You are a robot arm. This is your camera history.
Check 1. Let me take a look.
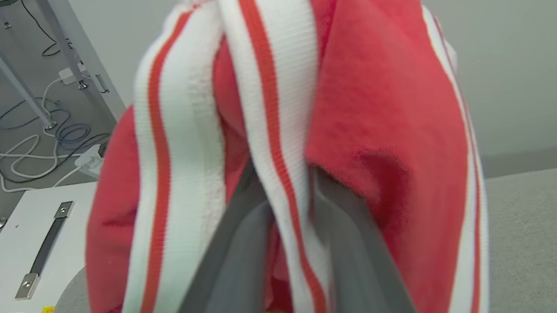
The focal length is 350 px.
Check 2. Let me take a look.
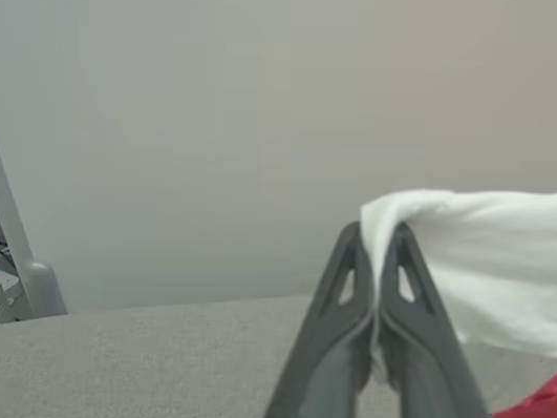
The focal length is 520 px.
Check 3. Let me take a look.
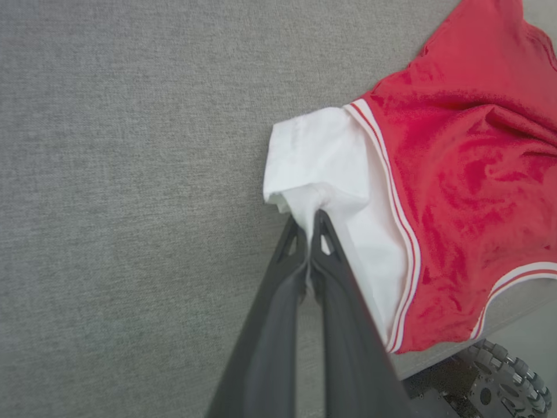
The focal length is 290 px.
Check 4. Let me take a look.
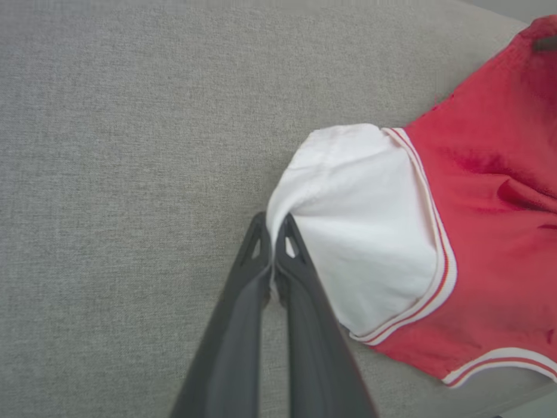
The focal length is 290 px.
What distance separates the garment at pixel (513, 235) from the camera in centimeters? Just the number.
24.1
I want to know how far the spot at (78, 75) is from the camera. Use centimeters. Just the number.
17.8
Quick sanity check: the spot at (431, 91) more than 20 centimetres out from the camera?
yes
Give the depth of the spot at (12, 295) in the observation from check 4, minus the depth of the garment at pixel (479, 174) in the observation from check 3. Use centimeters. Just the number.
-6.6
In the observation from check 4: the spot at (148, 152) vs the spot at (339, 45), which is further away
spot at (339, 45)
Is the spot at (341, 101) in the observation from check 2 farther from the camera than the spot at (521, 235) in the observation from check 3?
yes
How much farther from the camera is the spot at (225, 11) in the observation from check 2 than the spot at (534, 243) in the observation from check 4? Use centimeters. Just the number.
34.5
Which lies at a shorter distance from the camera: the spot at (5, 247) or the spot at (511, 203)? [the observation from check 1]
spot at (511, 203)
